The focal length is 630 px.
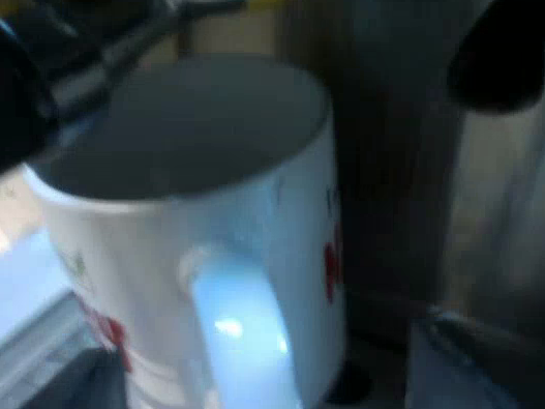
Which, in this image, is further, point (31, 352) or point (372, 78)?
point (31, 352)

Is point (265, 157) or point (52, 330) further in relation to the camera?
point (52, 330)

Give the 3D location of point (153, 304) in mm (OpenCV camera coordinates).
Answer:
(-30, 25, 157)

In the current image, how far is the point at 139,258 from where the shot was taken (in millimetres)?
147

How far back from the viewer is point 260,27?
199 millimetres

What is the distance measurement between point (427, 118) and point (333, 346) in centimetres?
7.3

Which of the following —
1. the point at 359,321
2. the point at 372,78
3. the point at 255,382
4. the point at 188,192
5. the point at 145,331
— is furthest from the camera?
the point at 359,321

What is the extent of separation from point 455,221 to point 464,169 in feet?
0.065

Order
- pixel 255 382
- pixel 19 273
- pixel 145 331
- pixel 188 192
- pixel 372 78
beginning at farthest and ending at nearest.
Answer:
pixel 19 273 > pixel 372 78 > pixel 145 331 > pixel 188 192 > pixel 255 382

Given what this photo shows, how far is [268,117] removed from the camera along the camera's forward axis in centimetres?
17.0

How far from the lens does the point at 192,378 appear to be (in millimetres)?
173

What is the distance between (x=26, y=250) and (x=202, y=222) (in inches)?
7.47

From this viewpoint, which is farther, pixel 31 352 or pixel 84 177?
pixel 31 352

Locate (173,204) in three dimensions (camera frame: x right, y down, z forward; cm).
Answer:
(-2.1, 0.0, 13.6)

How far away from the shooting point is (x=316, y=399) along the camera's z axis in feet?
0.639

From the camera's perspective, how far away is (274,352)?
0.392ft

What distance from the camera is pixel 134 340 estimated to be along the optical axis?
0.171m

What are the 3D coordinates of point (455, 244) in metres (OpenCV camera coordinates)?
(0.059, 0.013, 0.204)

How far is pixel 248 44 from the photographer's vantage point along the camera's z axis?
20.4 centimetres

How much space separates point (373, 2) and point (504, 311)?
106 mm

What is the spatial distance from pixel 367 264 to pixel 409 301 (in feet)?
0.065

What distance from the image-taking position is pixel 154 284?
151 millimetres
